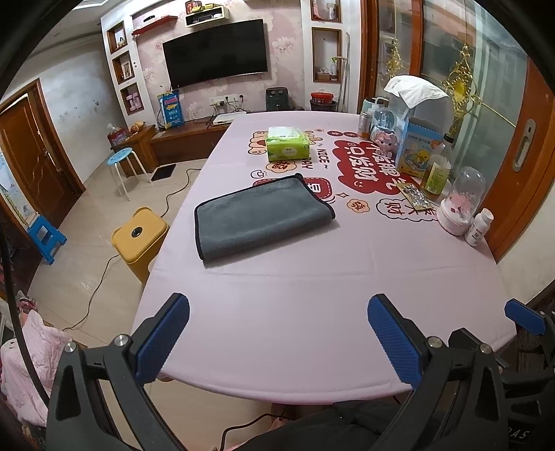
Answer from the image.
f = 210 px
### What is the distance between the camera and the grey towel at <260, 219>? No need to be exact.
About 0.47 meters.

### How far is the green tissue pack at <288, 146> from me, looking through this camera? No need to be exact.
About 0.61 meters.

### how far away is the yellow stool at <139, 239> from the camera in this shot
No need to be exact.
About 0.89 meters.

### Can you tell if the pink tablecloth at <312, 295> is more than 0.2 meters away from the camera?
Yes.

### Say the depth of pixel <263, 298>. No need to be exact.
About 0.36 meters.

